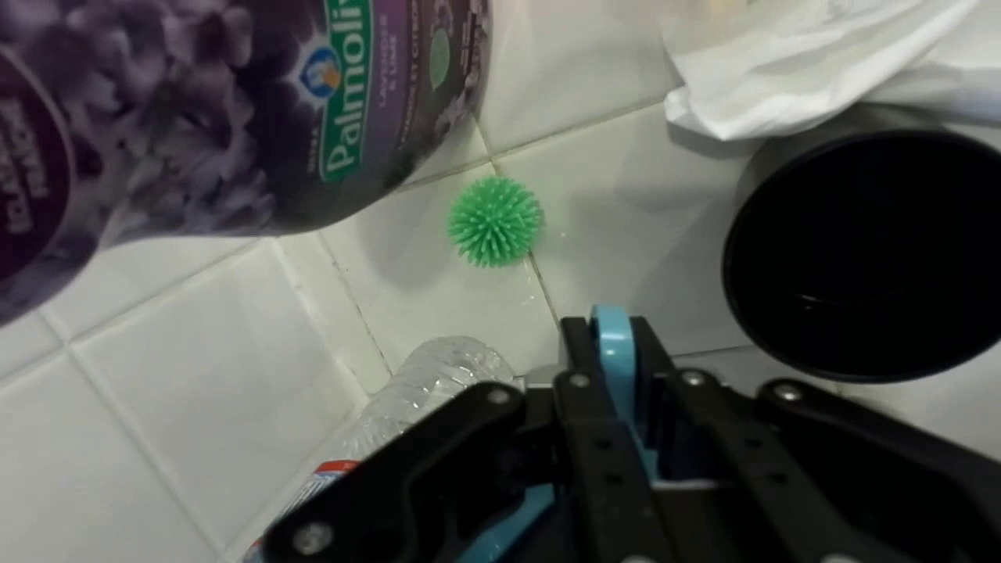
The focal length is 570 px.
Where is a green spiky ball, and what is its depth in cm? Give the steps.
Position in the image: (494, 220)
Opposite edges: (470, 263), (519, 182)
Size in the image = √((519 - 470)² + (263 - 182)²) = 95 px
Actual size ≈ 4.0 cm
Distance = focal length · actual size / size in the image = 570 · 4.0 / 95 = 24.0 cm
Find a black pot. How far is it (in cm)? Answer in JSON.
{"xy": [867, 257], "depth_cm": 20.3}
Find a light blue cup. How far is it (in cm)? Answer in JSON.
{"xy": [615, 348], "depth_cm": 15.0}
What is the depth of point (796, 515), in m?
0.078
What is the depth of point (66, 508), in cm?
21.4
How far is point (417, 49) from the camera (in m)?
0.178
